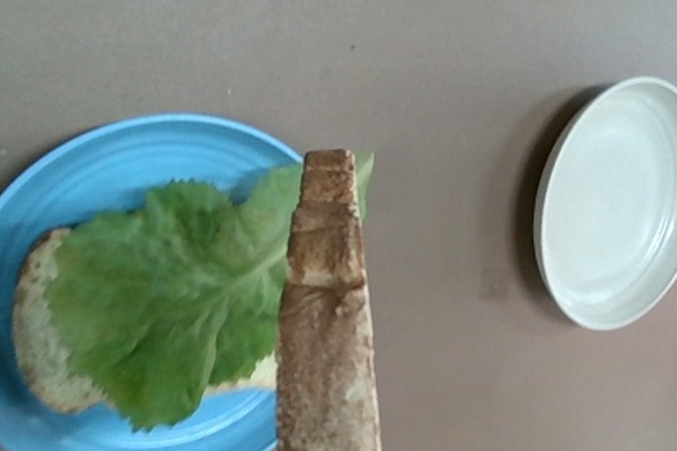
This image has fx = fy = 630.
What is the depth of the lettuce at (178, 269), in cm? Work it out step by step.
True span ≈ 10.8 cm
Edge pixels: (167, 186), (198, 403)
Span in pixels = √((198 - 167)² + (403 - 186)²) = 219 px
Depth = focal length · true span / span in pixels = 630 · 10.8 / 219 = 31.1 cm
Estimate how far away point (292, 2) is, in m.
0.337
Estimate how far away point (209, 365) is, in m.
0.318
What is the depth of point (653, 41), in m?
0.502
